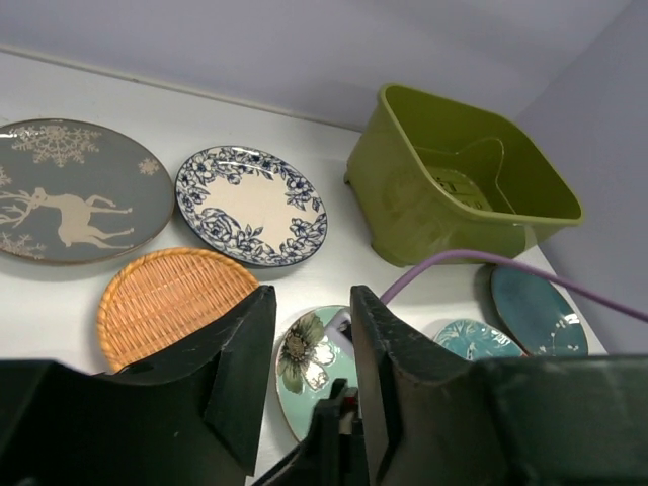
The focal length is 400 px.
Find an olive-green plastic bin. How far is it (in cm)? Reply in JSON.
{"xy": [447, 176], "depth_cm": 83.1}
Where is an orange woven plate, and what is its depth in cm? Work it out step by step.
Position in the image: (174, 291)
Edges: (98, 333), (230, 259)
Size in pixels = √((230 - 98)² + (333 - 259)²) = 151 px
Physical size ≈ 15.7 cm
Depth = focal length · physical size / size in pixels = 400 · 15.7 / 151 = 41.6 cm
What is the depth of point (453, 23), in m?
0.71
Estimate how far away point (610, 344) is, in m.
0.77
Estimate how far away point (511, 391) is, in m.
0.03
